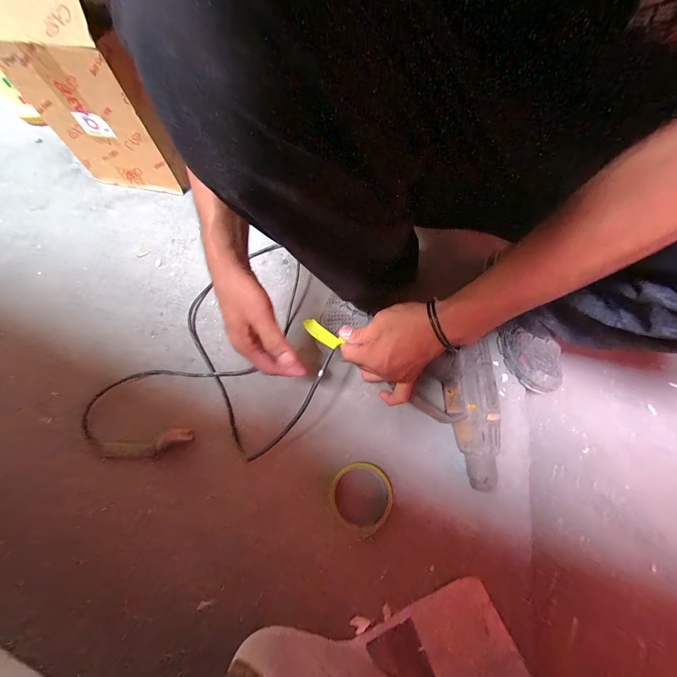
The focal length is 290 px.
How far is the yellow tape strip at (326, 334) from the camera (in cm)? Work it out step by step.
Endpoints: (303, 321), (339, 346)
True span ~ 5.8 cm
Span in the image = sqrt((339 - 303)**2 + (346 - 321)**2) = 44 px
Distance from the camera = focal length * true span / span in the image = 290 * 5.8 / 44 = 38.2 cm
